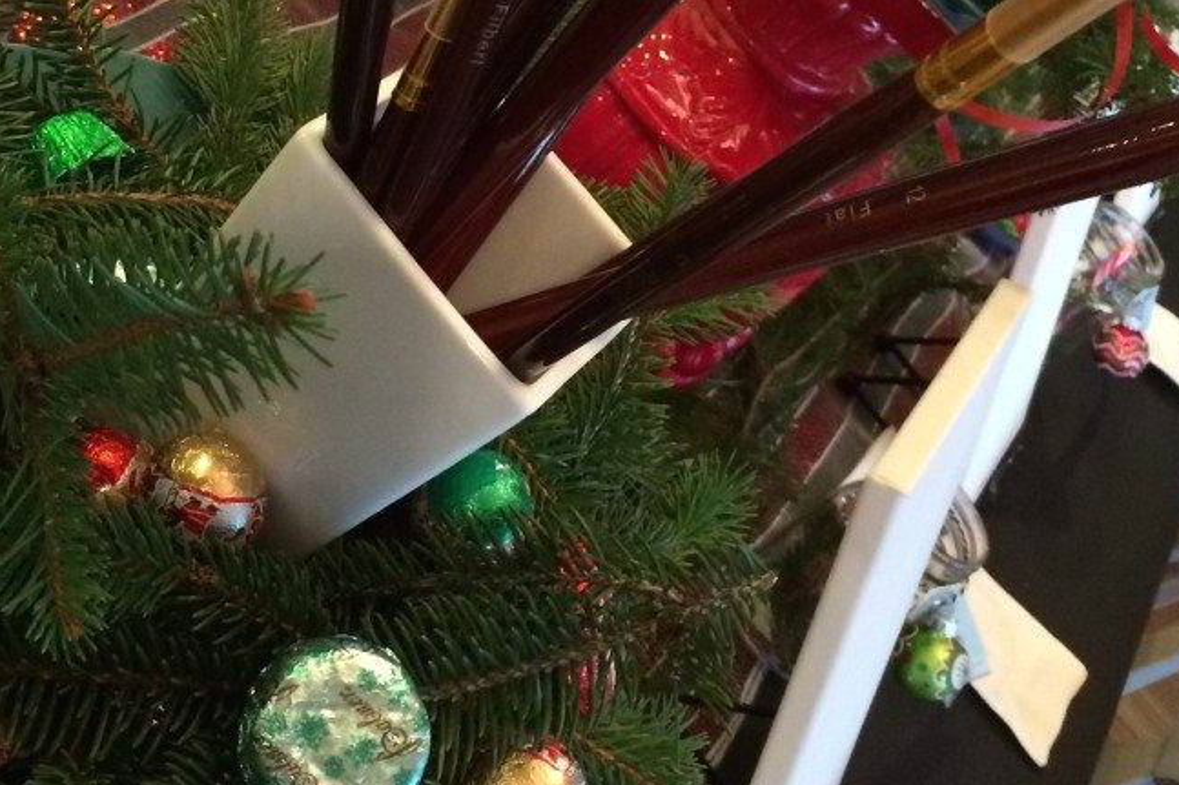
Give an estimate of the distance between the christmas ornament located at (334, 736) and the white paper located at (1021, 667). 638 millimetres
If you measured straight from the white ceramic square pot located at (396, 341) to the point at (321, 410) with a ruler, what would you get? 36 millimetres
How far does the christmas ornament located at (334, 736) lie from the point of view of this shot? 454 millimetres
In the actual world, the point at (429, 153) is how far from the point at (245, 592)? 111 millimetres
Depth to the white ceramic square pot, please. 447 millimetres
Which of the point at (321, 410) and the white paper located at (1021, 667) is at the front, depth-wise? the point at (321, 410)
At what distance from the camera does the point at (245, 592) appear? 487 millimetres
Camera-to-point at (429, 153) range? 441 millimetres
